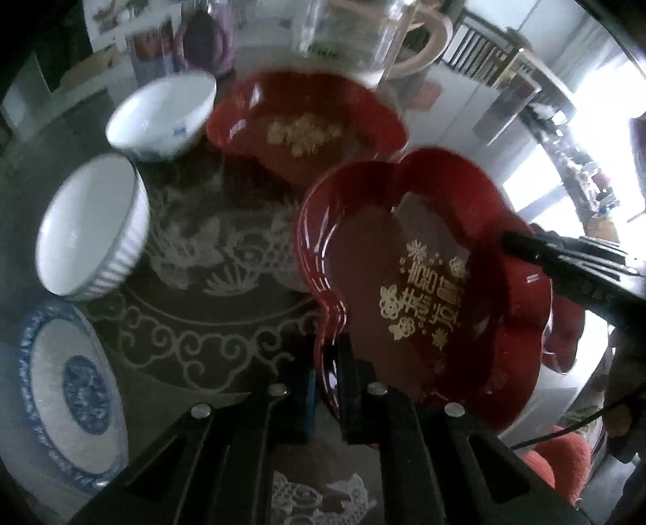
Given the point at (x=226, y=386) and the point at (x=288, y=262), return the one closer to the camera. The point at (x=226, y=386).
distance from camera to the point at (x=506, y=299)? 14.6 cm.
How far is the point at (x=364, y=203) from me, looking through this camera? 15.0 cm.
